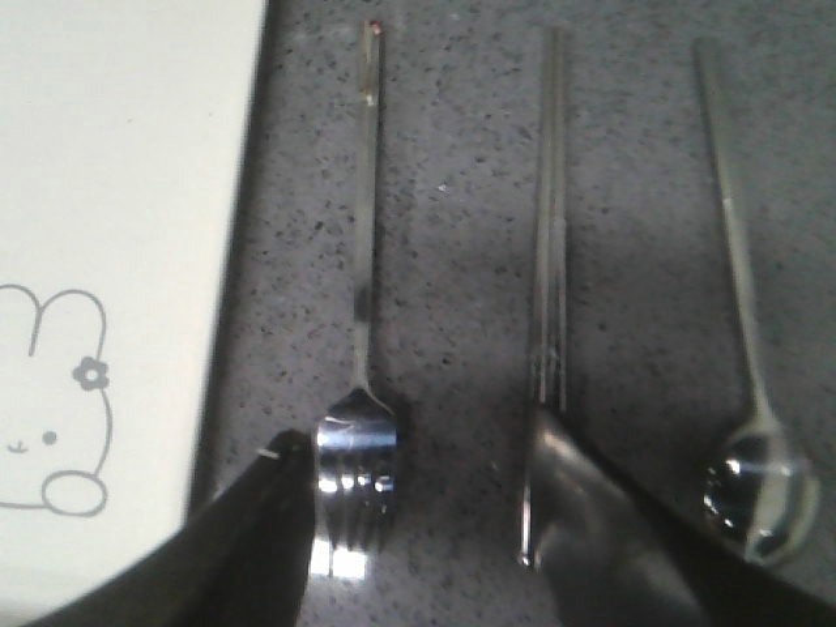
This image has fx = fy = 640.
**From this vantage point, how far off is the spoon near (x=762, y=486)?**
21.2 cm

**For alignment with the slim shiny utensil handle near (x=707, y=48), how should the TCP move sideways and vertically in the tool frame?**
right: 10.5 cm and up: 7.3 cm

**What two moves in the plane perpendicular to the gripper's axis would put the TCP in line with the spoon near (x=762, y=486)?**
right: 11.0 cm and down: 6.1 cm

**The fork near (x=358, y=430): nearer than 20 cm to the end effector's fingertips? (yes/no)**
yes

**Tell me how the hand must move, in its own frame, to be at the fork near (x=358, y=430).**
left: 2.1 cm, down: 3.7 cm and forward: 7.3 cm

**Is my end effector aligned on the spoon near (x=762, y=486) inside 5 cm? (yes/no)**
no

